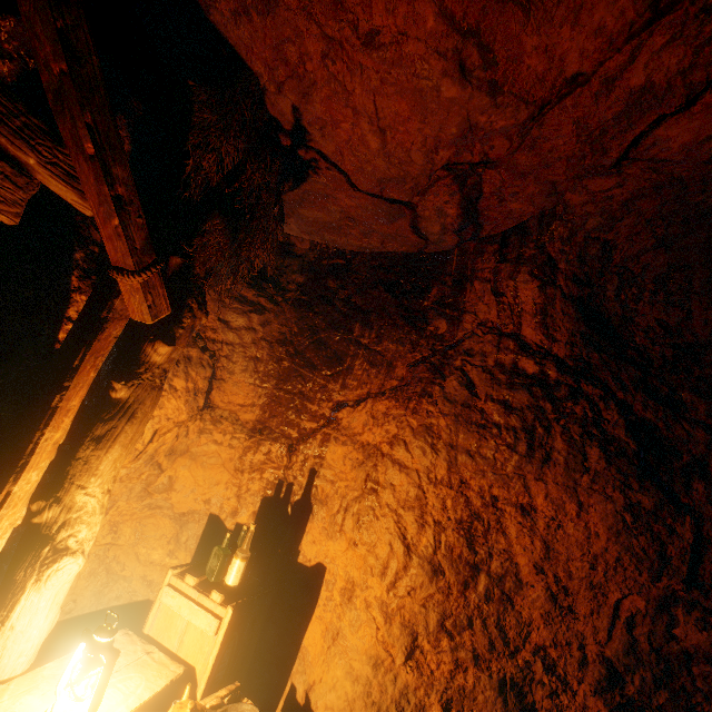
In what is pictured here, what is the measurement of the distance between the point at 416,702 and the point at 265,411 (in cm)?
269

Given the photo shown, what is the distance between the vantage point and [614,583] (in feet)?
8.80

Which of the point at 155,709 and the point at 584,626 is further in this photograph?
the point at 584,626

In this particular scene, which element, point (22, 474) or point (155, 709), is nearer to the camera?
point (22, 474)

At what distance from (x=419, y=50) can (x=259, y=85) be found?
1.18 m

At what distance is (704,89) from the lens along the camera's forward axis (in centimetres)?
168

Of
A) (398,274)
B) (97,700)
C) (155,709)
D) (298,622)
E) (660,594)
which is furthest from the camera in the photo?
(398,274)

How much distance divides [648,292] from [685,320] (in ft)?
1.17

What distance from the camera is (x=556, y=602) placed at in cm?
276

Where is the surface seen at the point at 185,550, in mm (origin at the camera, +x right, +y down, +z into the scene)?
(-1755, 1995, 3658)

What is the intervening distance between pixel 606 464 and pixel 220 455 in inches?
140

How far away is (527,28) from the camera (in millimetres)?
1736

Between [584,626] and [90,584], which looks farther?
[90,584]

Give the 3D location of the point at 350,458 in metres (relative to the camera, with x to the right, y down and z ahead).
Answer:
(-0.05, 1.02, 3.51)

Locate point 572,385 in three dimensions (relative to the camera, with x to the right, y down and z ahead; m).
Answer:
(1.77, 0.24, 2.92)

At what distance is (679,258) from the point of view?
2.80 metres

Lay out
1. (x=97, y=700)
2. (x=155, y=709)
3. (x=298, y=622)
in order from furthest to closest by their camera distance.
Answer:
(x=298, y=622)
(x=155, y=709)
(x=97, y=700)

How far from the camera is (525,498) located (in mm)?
2904

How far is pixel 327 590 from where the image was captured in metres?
3.18

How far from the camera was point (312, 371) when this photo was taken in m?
4.00

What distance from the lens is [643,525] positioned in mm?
2678

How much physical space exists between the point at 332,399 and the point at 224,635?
6.87 ft

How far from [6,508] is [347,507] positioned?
7.71ft
